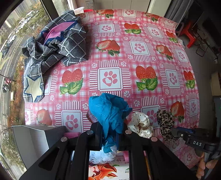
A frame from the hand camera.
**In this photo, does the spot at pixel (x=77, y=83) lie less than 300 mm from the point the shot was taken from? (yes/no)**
Yes

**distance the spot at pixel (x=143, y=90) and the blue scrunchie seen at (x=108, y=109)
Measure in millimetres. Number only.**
196

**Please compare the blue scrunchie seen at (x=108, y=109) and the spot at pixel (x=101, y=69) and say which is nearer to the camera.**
blue scrunchie seen at (x=108, y=109)

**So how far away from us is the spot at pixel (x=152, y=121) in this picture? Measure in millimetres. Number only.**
226

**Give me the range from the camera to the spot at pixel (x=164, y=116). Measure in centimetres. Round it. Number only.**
20

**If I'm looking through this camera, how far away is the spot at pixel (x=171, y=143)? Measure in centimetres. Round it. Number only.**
21

